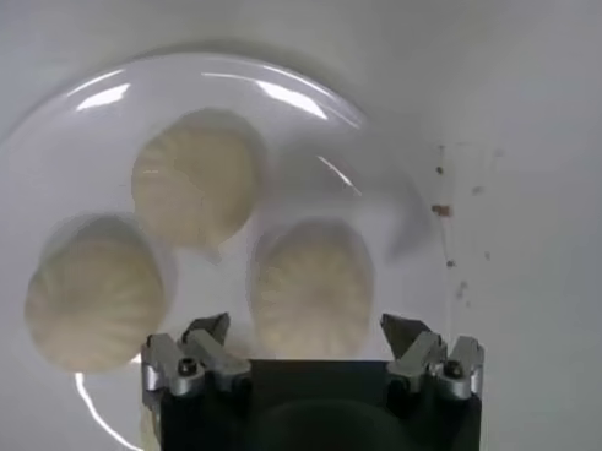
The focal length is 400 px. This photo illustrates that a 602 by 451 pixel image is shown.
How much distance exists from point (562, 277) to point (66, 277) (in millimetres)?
340

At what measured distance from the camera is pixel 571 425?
0.290 meters

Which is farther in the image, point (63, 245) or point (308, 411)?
point (63, 245)

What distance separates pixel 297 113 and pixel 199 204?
0.086m

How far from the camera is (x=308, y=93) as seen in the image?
261mm

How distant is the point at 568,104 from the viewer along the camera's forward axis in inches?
11.81

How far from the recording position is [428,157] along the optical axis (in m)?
0.284

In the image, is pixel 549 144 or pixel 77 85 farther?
pixel 549 144

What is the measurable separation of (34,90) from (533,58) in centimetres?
35.0

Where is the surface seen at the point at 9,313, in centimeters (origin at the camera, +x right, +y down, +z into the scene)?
(-18.5, 5.5, 24.5)

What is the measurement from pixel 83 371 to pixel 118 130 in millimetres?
155

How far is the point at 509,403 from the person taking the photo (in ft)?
0.932

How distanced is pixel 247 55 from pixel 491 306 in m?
0.243

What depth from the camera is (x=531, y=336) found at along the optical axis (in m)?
0.289

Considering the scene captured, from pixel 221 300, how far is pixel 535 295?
0.726 feet

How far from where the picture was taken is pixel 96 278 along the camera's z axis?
0.251 meters

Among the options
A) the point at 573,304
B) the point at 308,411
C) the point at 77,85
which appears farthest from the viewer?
the point at 573,304

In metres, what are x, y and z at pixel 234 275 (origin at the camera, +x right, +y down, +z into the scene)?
(-0.044, 0.033, 0.264)

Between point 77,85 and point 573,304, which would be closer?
point 77,85

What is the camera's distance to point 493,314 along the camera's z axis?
11.24 inches

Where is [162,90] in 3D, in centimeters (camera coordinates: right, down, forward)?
(-8.8, -8.6, 25.1)

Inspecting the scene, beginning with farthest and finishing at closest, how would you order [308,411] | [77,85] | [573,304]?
1. [573,304]
2. [77,85]
3. [308,411]

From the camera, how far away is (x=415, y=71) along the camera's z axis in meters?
0.287
